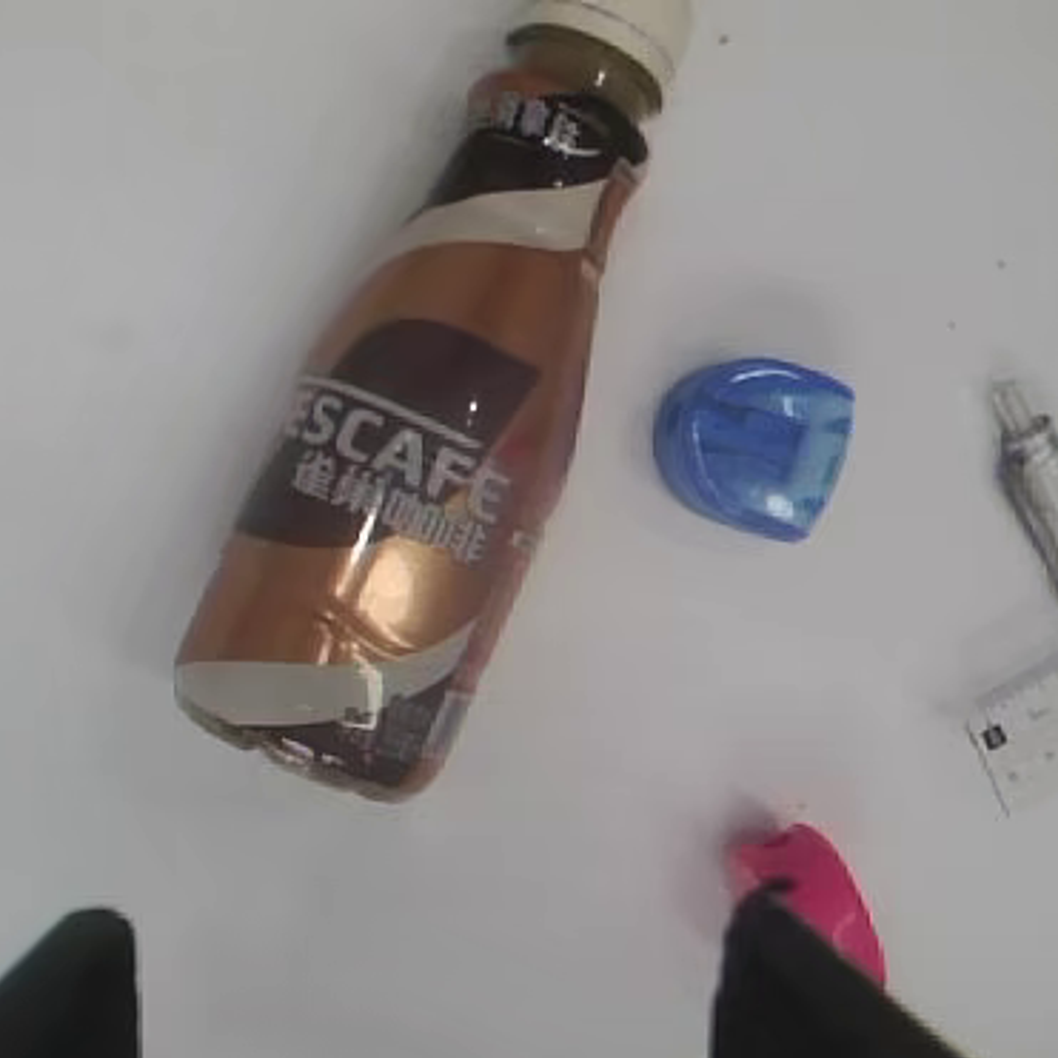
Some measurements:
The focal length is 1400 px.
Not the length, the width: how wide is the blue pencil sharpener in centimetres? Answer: 4.2 centimetres
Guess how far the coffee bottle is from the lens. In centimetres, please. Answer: 25.2 centimetres
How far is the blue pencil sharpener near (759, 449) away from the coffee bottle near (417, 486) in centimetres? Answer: 9.1 centimetres
